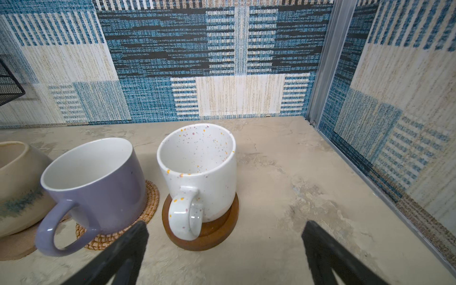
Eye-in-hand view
How far am I from the speckled white mug at (x=197, y=167), measured at the fingertips? In cm, please. A rough figure will do.
17
